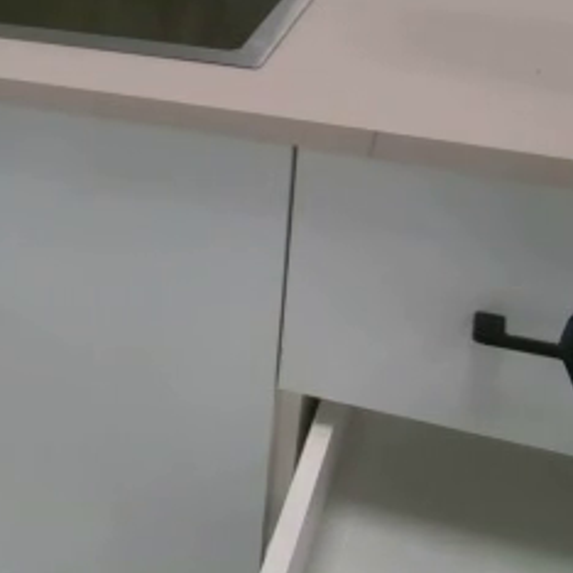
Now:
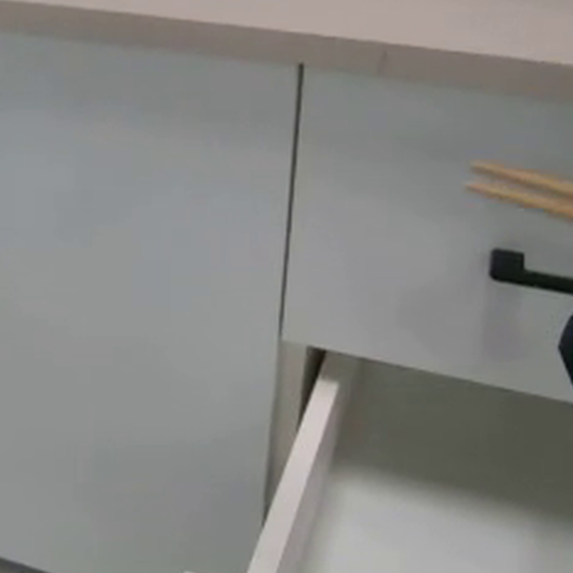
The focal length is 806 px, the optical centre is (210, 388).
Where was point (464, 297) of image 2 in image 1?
[449, 356]
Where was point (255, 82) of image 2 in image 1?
[251, 158]
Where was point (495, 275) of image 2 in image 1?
[478, 337]
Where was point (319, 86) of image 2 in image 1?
[313, 164]
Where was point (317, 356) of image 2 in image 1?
[312, 403]
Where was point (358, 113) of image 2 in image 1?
[350, 189]
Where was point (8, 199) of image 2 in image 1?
[19, 255]
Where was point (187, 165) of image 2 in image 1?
[189, 230]
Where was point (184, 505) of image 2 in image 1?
[186, 537]
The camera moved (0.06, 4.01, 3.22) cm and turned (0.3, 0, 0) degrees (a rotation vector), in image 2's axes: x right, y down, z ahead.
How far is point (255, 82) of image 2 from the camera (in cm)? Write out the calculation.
Match in image 1: (251, 158)
Lens distortion: small
Without the rotation = (251, 158) rotated by (-0.3, 0, 0) degrees = (251, 163)
Parallax in y = 163 − 82 = 81 px
Pixels from centre = 163 − 388 = -225 px
Depth = (focal length × move down − pixels from centre × move ahead) / parallax = (806 × 4.01 − (-225) × 3.22) / 81 = (3232.06 − (-724.5)) / 81 = 3956.56 / 81 = 48.8 cm
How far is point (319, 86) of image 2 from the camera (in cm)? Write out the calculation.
Match in image 1: (313, 164)
Lens distortion: small
Without the rotation = (313, 164) rotated by (-0.3, 0, 0) degrees = (313, 169)
Parallax in y = 169 − 86 = 83 px
Pixels from centre = 169 − 388 = -219 px
Depth = (focal length × move down − pixels from centre × move ahead) / parallax = (806 × 4.01 − (-219) × 3.22) / 83 = (3232.06 − (-705.18)) / 83 = 3937.24 / 83 = 47.4 cm
